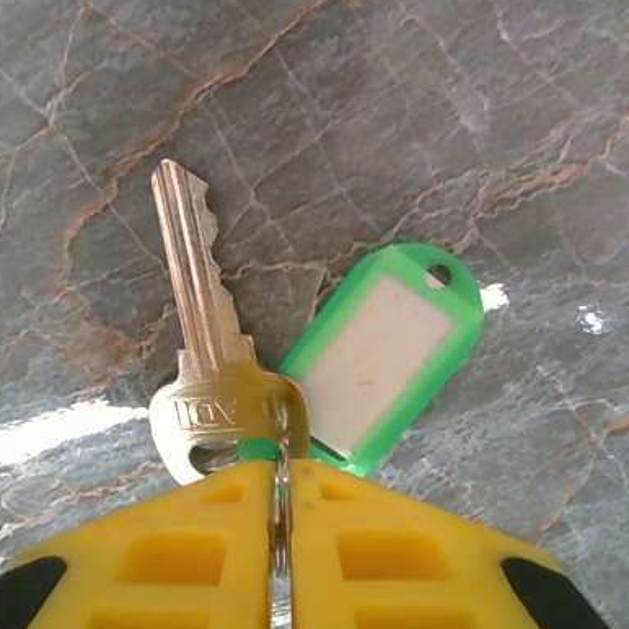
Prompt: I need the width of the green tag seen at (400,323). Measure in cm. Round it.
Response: I'd estimate 2cm.

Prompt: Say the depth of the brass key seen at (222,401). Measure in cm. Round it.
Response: About 10cm.

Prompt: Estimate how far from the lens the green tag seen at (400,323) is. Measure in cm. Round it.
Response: Looks like 9cm.

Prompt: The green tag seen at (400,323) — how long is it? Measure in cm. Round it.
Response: It's 3cm long.

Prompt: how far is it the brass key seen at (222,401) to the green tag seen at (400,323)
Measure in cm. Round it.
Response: The distance is about 3cm.

